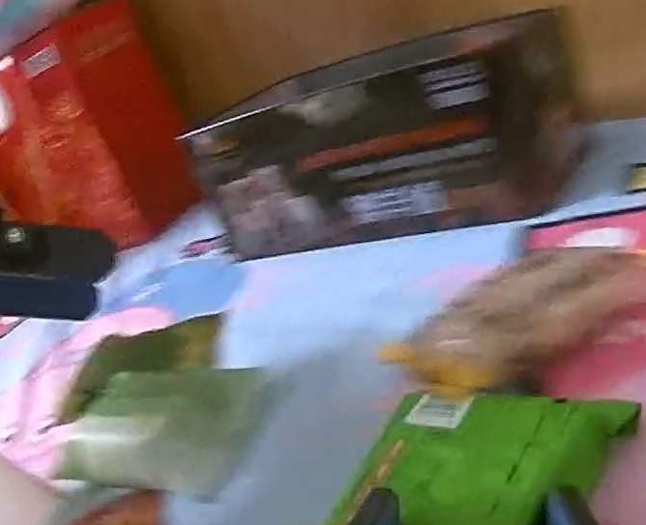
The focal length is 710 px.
With the spot at (586, 211) as zero, what's the depth of the spot at (169, 263), in centimeters? Return JSON.
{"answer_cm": 18.6}
With the spot at (541, 40) as zero, what's the depth of the spot at (601, 125), in centimeters? Return JSON.
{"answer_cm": 6.1}
With the spot at (480, 434) as zero, what's the depth of the spot at (642, 284), in centimeters? Return JSON.
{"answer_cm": 7.5}
Could you estimate how far the spot at (465, 447) is from the camera, in centimeters? Return JSON.
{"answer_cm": 15.2}
Judging from the image, how far is the spot at (465, 447) from the spot at (169, 263), in centimeters? Return JSON.
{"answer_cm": 36.7}
dist the spot at (586, 211) to the spot at (601, 125), in centimeters? Return JSON.
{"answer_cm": 13.9}
